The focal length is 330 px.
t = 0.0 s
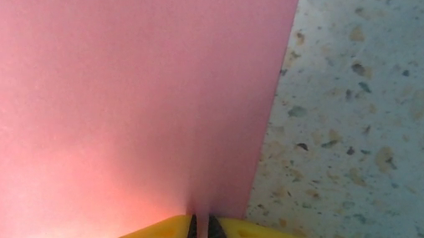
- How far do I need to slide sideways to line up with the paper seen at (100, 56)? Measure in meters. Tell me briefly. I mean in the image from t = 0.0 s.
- Looks like 0.027m to the left.
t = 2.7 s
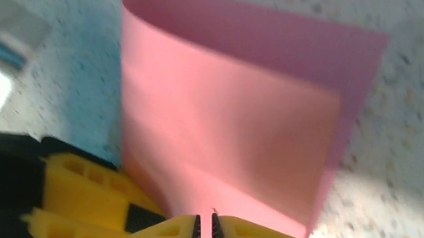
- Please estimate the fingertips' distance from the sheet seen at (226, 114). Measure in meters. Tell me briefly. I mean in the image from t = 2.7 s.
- 0.050m.
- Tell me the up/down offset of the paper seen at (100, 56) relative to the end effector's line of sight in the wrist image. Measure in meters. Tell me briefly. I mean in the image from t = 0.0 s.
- Approximately 0.048m up.
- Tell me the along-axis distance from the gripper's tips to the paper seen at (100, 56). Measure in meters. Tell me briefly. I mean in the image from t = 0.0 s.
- About 0.011m along the axis.
